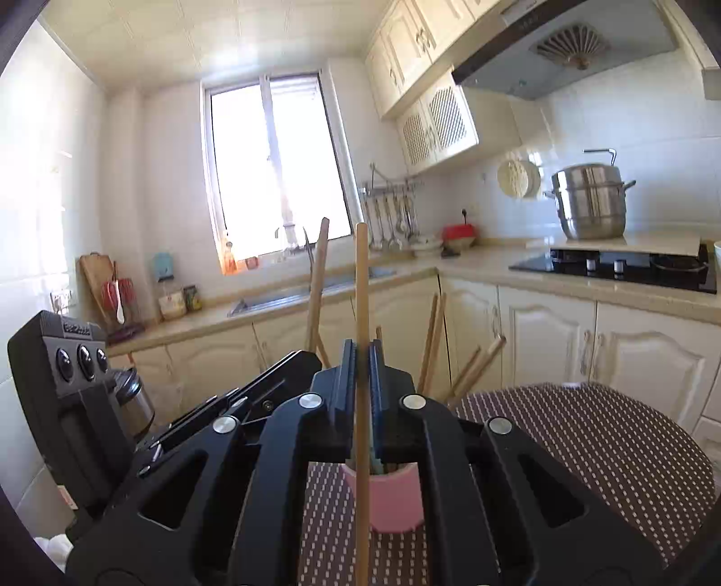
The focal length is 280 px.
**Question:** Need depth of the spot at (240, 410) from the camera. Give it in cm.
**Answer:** 11 centimeters

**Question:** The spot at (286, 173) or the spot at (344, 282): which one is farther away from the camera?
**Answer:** the spot at (286, 173)

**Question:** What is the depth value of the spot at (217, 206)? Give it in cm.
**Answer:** 152 centimeters

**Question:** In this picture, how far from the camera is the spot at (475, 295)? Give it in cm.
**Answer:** 103 centimeters

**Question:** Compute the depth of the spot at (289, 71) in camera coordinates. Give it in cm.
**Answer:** 157 centimeters

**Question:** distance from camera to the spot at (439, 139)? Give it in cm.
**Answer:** 137 centimeters

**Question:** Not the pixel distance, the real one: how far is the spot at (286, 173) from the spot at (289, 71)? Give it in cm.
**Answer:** 85 centimeters

